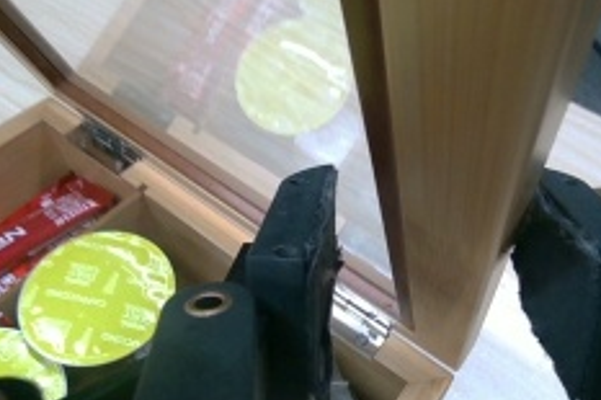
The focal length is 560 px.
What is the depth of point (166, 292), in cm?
21.2
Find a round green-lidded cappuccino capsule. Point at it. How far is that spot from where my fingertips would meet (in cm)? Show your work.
Where the fingertips would meet: at (422, 205), depth ~ 11.2 cm
Round green-lidded cappuccino capsule: at (96, 295), depth ~ 20.5 cm
Ahead = object depth - fingertip depth = 20.5 - 11.2 = 9.3 cm
Right of the fingertips ~ -11.2 cm
Down from the fingertips ~ 3.9 cm
Straight-line distance = sqrt(ahead**2 + right**2 + down**2) = sqrt(9.3**2 + (-11.2)**2 + 3.9**2) = 15.1 cm
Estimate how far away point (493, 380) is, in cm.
27.3
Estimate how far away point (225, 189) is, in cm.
23.4
